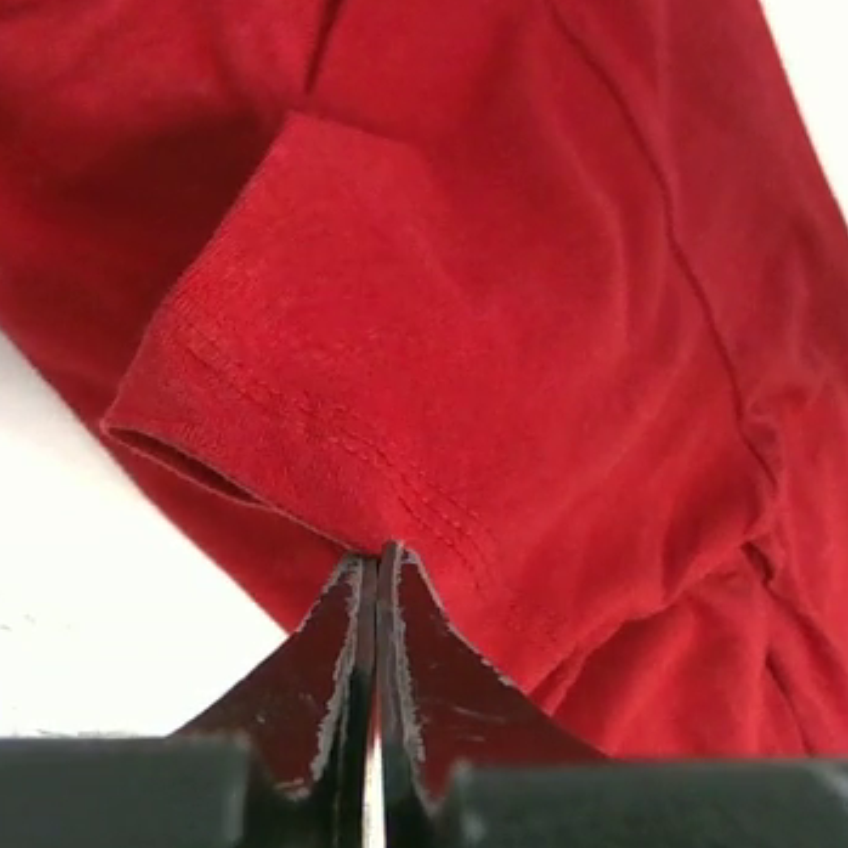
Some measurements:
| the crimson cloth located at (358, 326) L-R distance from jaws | left by 0.003 m |
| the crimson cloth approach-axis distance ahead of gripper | 0.035 m |
